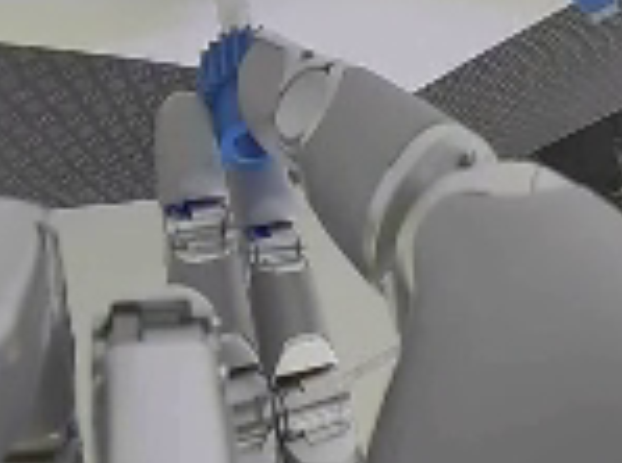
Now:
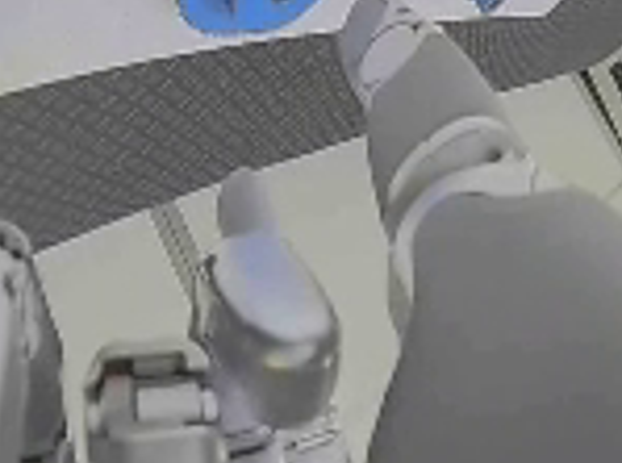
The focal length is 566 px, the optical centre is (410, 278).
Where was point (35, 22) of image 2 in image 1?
out of view
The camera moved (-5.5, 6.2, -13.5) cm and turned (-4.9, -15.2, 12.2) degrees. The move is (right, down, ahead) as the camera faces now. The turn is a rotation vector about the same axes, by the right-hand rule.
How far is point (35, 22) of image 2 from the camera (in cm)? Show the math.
Match in image 1: out of view, so can't triangulate
Estimated depth ≈ 13.0 cm
